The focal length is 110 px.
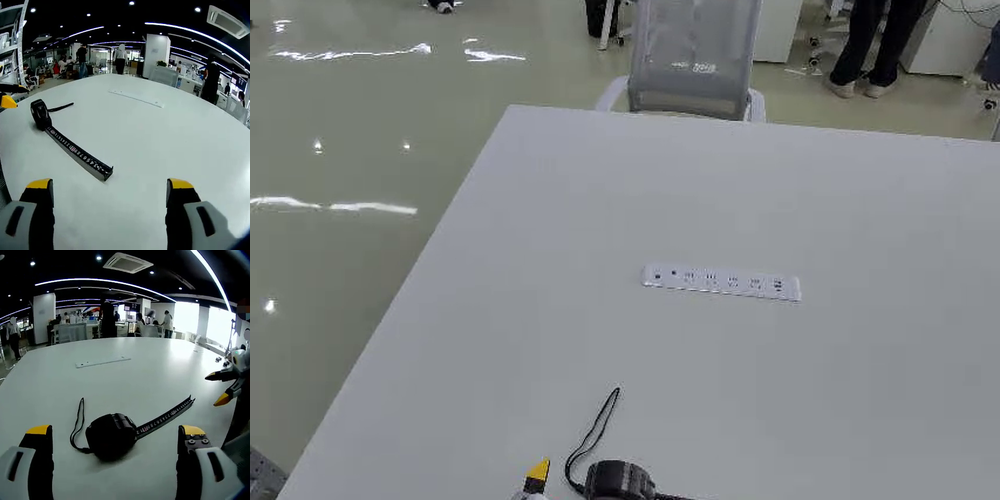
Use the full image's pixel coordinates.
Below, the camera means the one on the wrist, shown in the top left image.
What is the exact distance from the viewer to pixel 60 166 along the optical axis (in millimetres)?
184

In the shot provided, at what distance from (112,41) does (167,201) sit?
692.9 cm

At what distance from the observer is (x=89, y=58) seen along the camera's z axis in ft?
16.276

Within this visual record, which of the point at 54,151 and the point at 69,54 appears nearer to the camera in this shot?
the point at 54,151

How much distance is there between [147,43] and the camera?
4250 millimetres

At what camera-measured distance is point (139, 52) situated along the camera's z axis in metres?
5.054

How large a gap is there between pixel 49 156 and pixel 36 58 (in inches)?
266.77

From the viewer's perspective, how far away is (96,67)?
4.858m

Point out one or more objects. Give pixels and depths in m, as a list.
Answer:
- case [40, 113]: 0.241 m

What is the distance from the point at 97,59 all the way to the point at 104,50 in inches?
30.55

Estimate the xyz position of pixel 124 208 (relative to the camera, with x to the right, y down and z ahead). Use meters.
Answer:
(0.004, 0.132, 0.140)

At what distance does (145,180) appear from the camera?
0.187 meters

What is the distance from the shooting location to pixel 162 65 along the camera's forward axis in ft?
9.698

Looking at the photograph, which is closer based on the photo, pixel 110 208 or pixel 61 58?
pixel 110 208

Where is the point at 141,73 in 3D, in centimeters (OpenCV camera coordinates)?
(92.7, -264.1, 517.4)

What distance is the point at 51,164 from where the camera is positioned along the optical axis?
183 millimetres

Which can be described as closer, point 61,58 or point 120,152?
point 120,152

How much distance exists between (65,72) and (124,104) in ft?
15.608
